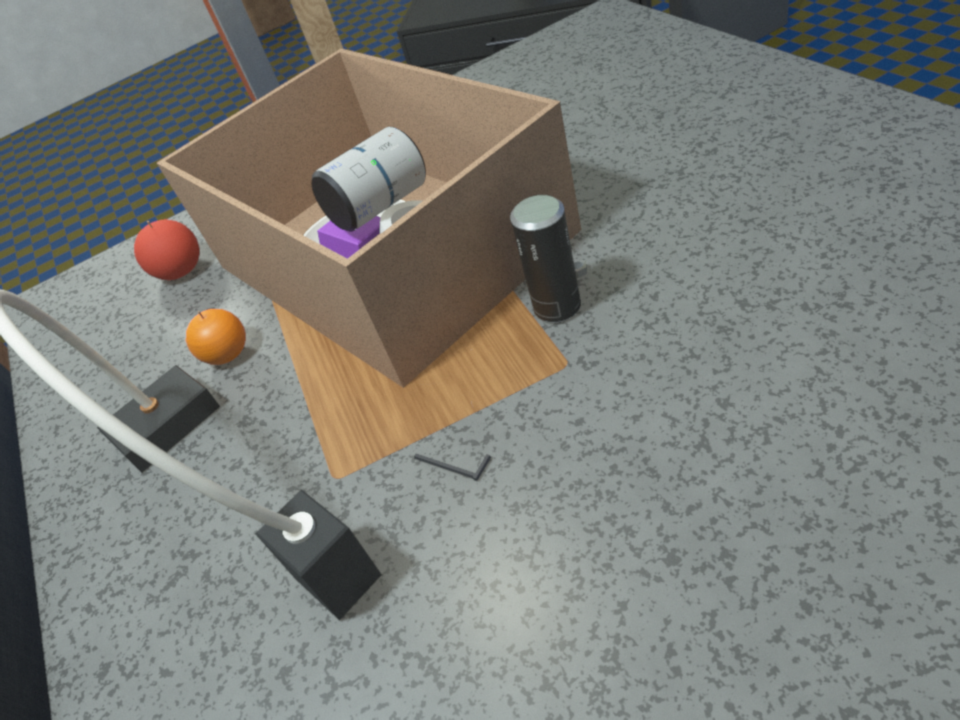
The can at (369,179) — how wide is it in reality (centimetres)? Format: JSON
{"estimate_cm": 7.1}
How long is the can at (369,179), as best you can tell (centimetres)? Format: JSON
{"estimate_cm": 12.5}
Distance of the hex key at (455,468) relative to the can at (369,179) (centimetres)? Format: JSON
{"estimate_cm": 32.0}
